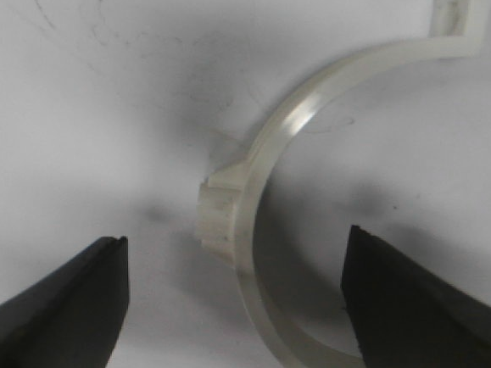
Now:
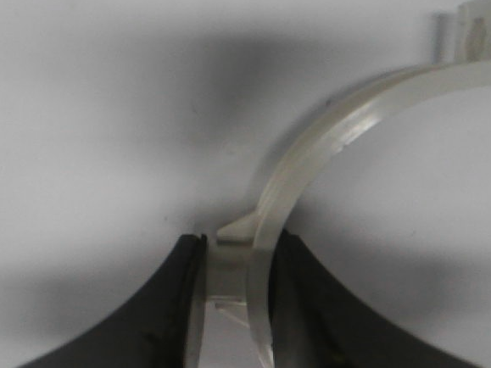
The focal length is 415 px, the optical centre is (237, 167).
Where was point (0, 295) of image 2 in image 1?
out of view
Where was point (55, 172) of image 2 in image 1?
out of view
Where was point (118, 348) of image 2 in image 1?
on the gripper
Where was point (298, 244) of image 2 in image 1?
on the gripper
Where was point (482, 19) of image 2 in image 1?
moved
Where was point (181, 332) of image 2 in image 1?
on the gripper
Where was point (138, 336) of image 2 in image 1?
on the gripper
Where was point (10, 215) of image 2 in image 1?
out of view
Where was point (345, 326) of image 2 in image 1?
on the gripper
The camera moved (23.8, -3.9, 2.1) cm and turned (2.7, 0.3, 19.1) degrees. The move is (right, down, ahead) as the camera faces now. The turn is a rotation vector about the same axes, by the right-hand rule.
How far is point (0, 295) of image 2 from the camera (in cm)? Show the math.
Same point in image 1: out of view, so can't triangulate
Depth by eye ≈ 13.5 cm
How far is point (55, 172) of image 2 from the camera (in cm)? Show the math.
Same point in image 1: out of view, so can't triangulate
Depth by eye ≈ 13.1 cm
